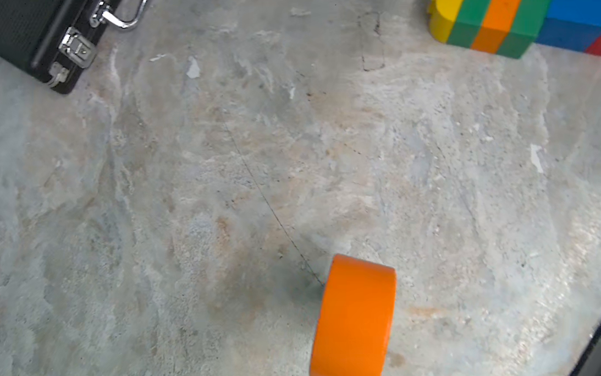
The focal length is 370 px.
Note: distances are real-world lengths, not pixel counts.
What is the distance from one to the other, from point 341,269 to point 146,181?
0.850ft

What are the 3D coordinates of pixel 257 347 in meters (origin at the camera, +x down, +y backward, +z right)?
(0.133, -0.325, -0.041)

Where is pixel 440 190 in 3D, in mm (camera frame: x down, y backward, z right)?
(3, -332, 111)

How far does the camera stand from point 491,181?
0.328 m

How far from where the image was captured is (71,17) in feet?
1.185

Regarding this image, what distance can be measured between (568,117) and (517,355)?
0.575 ft

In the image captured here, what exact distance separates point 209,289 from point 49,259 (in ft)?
0.641

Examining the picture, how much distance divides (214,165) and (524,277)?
0.886 ft

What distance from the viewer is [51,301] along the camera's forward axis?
1.176ft

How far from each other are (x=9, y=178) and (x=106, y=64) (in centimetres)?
17.8

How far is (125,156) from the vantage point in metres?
0.379

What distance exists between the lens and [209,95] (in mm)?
379

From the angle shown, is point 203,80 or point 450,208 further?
point 203,80

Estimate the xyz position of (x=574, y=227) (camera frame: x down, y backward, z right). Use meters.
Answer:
(0.028, -0.316, 0.197)

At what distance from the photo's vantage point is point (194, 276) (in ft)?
1.129

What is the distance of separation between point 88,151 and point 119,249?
115 mm

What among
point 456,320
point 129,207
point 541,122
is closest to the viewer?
point 456,320

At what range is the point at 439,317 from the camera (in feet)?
1.030

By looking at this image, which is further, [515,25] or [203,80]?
[203,80]

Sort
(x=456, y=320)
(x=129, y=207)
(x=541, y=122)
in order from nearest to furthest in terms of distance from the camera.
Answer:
(x=456, y=320) < (x=541, y=122) < (x=129, y=207)

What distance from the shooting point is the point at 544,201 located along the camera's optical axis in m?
0.321

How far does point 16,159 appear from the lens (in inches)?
15.73

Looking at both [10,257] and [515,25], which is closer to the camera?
[515,25]
